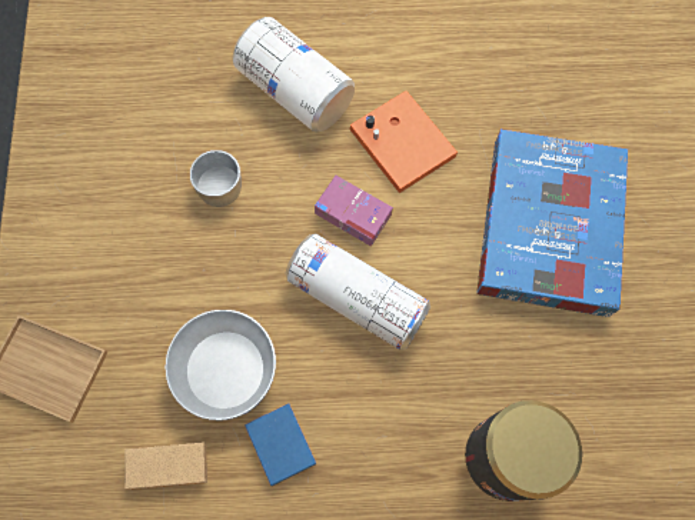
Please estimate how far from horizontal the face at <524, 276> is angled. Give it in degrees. 0
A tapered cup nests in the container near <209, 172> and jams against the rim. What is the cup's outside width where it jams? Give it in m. 0.047
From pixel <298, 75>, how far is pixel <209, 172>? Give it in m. 0.137
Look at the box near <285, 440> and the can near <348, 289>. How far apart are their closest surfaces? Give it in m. 0.095
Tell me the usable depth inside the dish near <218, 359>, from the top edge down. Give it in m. 0.033
